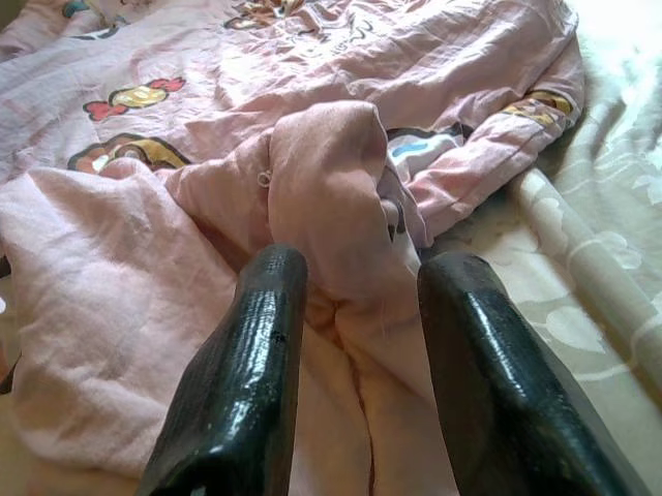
Looking at this photo, what's the depth of the quilt seen at [331, 197]?
[a] 14.2cm
[b] 7.8cm
Answer: a
Looking at this photo, what's the depth of the spot at pixel [179, 220]?
[a] 11.2cm
[b] 7.0cm
[c] 17.8cm
[d] 28.4cm
Answer: c
Looking at this photo, what's the depth of the spot at pixel [43, 271]?
[a] 15.3cm
[b] 28.4cm
Answer: a
Looking at this photo, what's the depth of the spot at pixel [214, 196]?
[a] 17.5cm
[b] 37.7cm
[c] 8.2cm
[d] 3.8cm
Answer: a
Looking at this photo, what's the depth of the spot at pixel [418, 142]?
[a] 31.2cm
[b] 11.3cm
[c] 18.7cm
[d] 6.8cm
Answer: a
